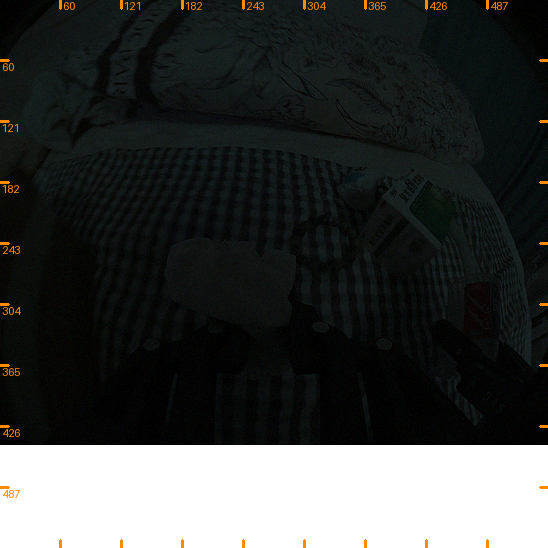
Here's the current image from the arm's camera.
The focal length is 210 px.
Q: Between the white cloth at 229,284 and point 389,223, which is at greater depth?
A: As for the white cloth at 229,284 and point 389,223, the farther away is point 389,223.
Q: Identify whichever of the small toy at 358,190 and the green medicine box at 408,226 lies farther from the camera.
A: Of the small toy at 358,190 and the green medicine box at 408,226, the more distant from the viewpoint is the small toy.
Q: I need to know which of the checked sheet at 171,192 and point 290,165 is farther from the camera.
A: Comparing how far the checked sheet at 171,192 and point 290,165 are from the camera, the farther is point 290,165.
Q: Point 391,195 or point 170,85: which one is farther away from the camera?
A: Of point 391,195 and point 170,85, the more remote from the camera is point 170,85.
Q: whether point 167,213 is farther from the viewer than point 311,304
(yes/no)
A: yes
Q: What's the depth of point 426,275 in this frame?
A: In this image, the depth of point 426,275 is roughly 8.3 inches.
